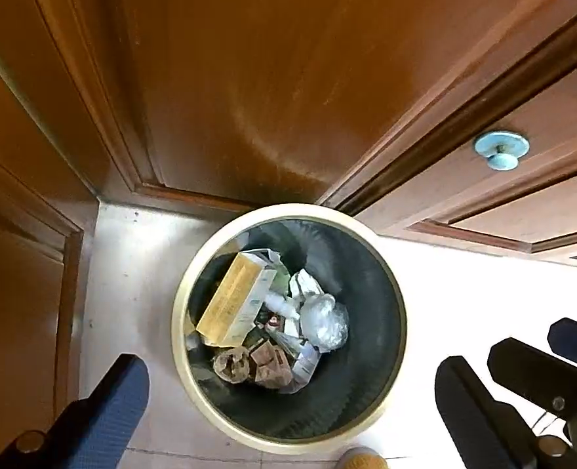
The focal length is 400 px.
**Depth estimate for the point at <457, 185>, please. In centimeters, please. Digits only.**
31.1

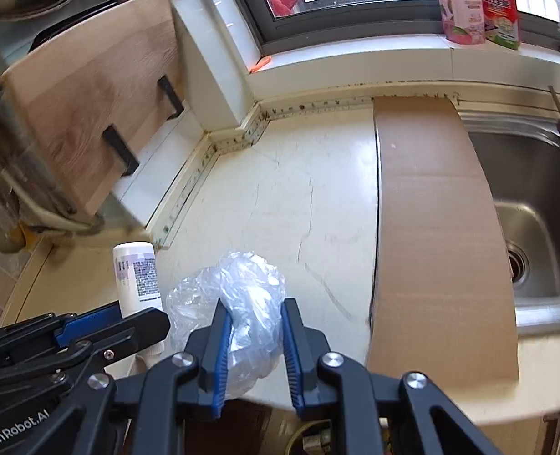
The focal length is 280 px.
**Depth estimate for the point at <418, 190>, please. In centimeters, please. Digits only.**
34.2

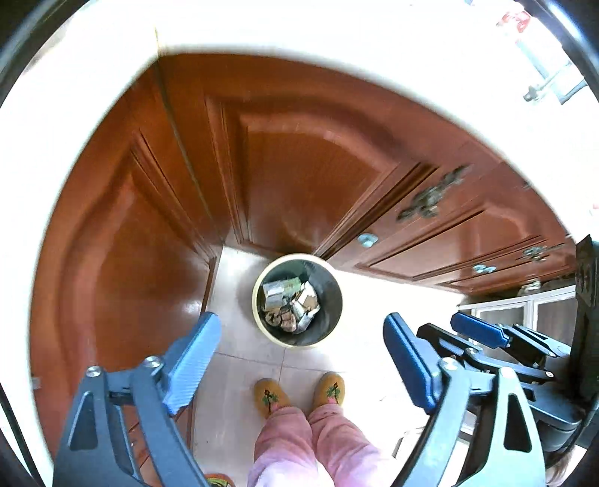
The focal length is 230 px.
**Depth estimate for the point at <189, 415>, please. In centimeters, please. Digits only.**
54.4

